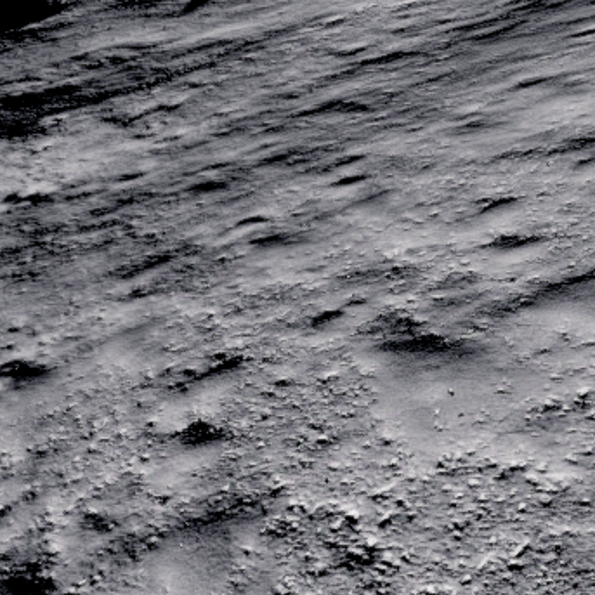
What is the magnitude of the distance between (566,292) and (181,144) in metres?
13.2

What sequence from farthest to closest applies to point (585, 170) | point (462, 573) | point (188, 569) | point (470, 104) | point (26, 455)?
1. point (470, 104)
2. point (585, 170)
3. point (26, 455)
4. point (188, 569)
5. point (462, 573)

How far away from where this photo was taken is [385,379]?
529 centimetres

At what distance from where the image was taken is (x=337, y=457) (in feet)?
15.4

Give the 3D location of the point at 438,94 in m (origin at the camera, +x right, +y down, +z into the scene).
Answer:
(3.10, -4.40, 12.10)

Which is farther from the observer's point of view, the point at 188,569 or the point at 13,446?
the point at 13,446

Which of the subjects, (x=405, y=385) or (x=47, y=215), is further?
(x=47, y=215)

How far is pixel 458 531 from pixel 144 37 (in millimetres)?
37095

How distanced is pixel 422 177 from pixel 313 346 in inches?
160

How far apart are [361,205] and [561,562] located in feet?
20.9

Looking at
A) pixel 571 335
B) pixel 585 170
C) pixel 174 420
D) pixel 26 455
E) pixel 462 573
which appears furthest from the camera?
pixel 585 170

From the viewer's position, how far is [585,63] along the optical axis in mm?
10428

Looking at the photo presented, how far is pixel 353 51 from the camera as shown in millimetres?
18495

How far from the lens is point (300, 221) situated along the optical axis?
9.20 metres

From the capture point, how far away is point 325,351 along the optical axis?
237 inches

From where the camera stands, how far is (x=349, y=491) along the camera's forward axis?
14.3 feet

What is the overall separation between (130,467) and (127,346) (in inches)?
98.9

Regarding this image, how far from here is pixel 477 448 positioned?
4228 millimetres

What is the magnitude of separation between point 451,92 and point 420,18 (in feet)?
29.2

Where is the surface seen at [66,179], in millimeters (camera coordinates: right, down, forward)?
(-6791, -3468, 17142)

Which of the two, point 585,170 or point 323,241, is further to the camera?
point 323,241

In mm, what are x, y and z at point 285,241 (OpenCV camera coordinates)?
(-160, -852, 8758)

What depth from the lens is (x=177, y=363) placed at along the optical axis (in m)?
6.96
